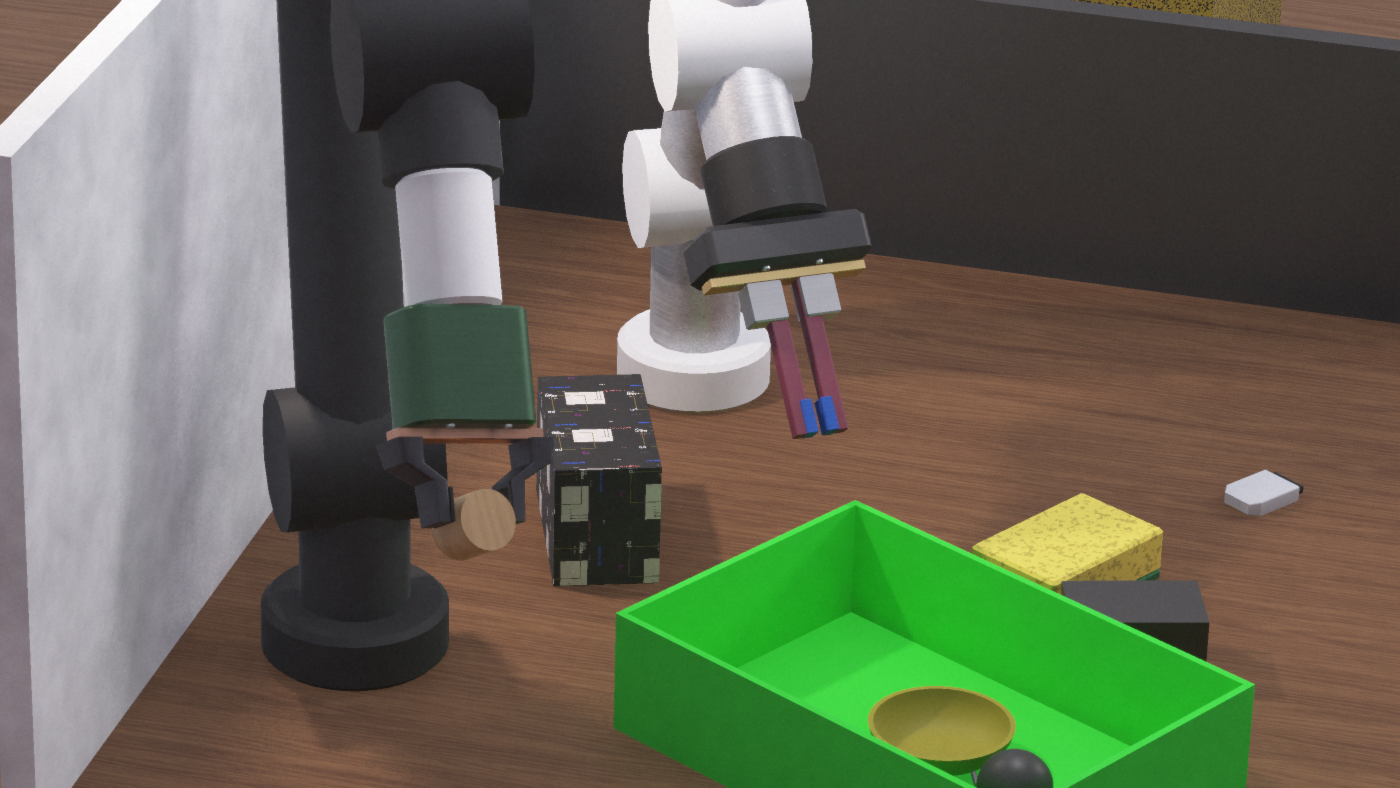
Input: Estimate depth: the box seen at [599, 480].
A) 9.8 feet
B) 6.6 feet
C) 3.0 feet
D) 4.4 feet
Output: A
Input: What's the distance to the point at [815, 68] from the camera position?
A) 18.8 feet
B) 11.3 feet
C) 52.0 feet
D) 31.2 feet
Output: B
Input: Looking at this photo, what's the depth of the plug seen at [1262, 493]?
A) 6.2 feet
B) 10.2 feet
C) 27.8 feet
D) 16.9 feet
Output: B
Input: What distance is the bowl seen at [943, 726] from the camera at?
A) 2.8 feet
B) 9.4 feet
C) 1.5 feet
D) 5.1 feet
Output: B
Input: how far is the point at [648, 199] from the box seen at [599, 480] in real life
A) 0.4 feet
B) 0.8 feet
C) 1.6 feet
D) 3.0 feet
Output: B
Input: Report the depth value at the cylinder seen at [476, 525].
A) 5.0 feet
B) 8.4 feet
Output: B
